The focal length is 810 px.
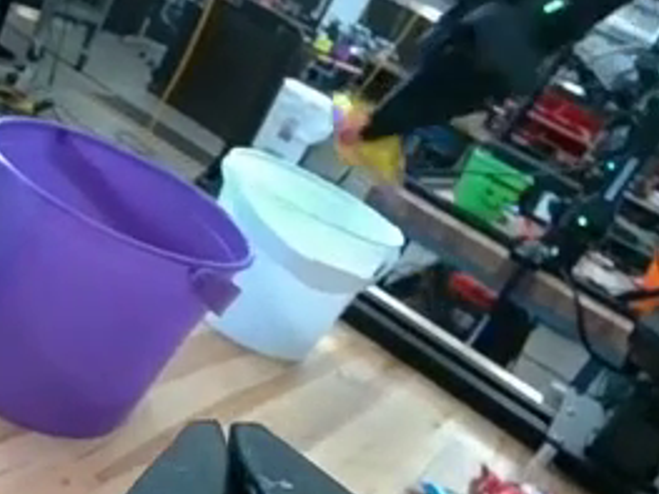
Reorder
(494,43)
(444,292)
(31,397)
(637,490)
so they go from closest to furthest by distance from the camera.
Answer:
(31,397) → (494,43) → (637,490) → (444,292)

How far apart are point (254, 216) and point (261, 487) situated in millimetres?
504

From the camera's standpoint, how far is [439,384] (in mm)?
766

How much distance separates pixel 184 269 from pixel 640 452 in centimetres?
50.4

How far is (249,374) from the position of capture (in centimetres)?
56.9

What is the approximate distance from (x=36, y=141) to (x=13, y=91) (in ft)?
13.446

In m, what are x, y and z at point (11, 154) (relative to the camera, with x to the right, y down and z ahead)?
(-0.163, -0.049, 0.401)

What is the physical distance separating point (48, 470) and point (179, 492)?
30.8 cm

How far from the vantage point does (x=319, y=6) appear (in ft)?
15.694

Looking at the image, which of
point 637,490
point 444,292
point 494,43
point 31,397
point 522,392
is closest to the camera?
point 31,397

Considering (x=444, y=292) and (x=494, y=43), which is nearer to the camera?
(x=494, y=43)

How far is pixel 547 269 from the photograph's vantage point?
1795mm

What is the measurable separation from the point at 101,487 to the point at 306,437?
187 mm

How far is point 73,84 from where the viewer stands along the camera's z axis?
4.823 m

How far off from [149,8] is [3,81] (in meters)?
1.229

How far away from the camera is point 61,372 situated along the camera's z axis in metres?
0.366

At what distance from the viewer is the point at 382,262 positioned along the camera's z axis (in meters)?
0.609

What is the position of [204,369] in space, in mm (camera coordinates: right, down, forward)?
(-84, 82, 537)

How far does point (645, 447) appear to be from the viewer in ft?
2.346

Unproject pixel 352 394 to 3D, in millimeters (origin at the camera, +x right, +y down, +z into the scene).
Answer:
(16, 115, 636)

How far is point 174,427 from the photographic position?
1.473ft

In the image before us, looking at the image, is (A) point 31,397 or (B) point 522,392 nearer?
(A) point 31,397
